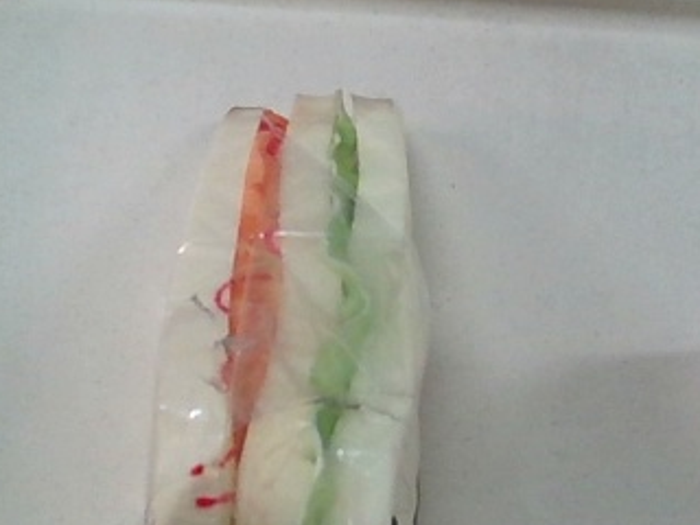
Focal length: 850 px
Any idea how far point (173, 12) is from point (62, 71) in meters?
The actual distance between point (173, 12) and point (62, 71) is close to 0.036 m.

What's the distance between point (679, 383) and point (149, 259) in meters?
A string stretched from point (679, 383) to point (149, 259) would measure 0.150 m.

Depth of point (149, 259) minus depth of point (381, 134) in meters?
The depth gap between point (381, 134) and the farther point (149, 259) is 0.073 m.

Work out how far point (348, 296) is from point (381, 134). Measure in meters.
Measured in 3D, the distance from point (348, 296) to point (381, 134) is 0.038 m.

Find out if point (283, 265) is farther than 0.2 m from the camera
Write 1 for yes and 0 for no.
0

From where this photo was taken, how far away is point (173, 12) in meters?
Point (173, 12) is at a depth of 0.246 m.

